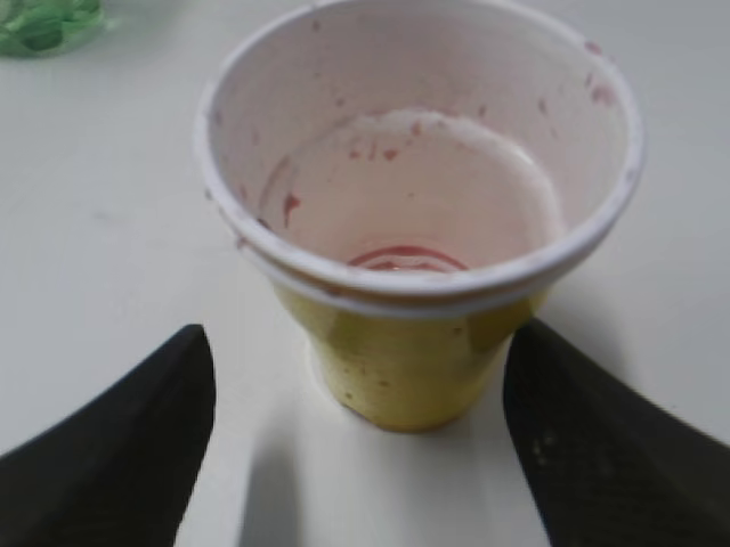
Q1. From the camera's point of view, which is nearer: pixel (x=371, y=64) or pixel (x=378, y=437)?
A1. pixel (x=371, y=64)

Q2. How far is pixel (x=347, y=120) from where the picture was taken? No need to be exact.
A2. about 119 mm

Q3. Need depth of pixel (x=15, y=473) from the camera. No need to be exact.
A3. about 68 mm

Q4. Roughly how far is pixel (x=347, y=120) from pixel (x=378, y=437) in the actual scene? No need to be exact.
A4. about 79 mm

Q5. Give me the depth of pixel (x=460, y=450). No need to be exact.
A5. about 139 mm

